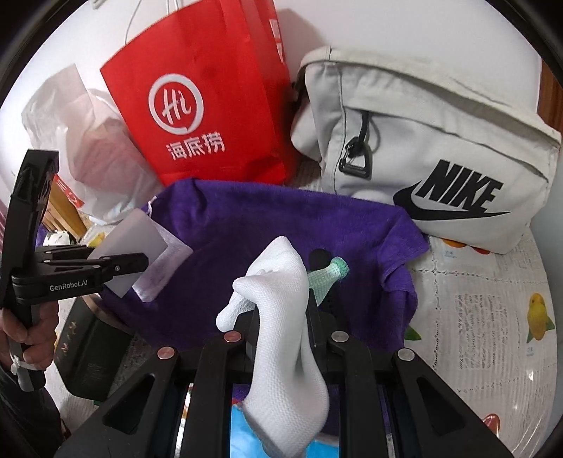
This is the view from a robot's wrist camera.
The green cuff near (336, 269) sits 15 centimeters from the camera.
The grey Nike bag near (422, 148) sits 15 centimeters from the camera.
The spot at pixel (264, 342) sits 7 centimeters from the camera.
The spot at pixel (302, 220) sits 25 centimeters from the camera.
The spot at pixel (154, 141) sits 25 centimeters from the camera.
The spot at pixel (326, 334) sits 8 centimeters from the camera.
